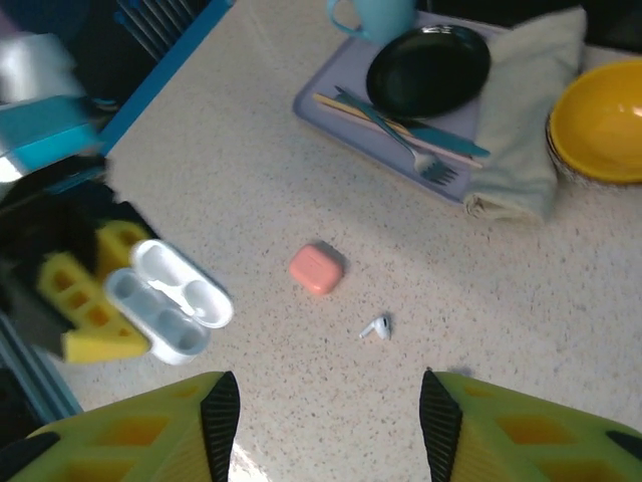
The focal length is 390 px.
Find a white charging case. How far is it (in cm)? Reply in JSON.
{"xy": [166, 296], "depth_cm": 20.2}
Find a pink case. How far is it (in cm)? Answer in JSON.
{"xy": [315, 270], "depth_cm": 43.1}
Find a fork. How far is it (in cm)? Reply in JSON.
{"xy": [428, 166], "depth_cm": 44.4}
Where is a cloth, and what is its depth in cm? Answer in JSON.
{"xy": [536, 55], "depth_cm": 42.2}
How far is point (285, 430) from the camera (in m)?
0.397
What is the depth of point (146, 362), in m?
0.483
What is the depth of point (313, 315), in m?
0.435
